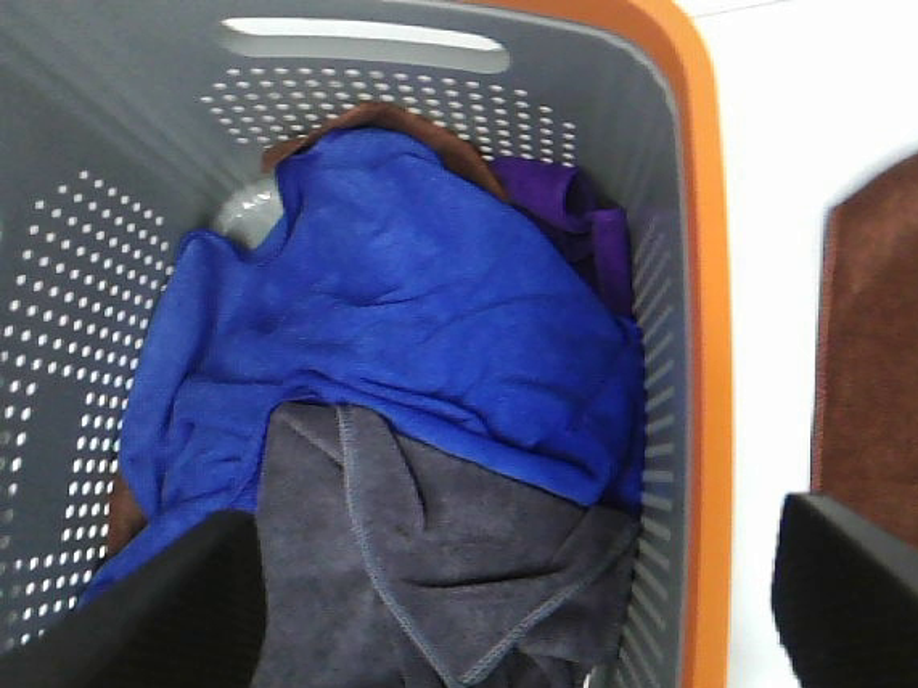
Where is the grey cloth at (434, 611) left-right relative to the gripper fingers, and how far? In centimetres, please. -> left by 3.2 centimetres
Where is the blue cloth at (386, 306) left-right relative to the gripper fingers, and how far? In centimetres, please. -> left by 5.7 centimetres
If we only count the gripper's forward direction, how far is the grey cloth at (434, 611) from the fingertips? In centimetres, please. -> about 19.4 centimetres
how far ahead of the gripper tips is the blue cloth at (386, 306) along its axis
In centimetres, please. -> about 26.8 centimetres
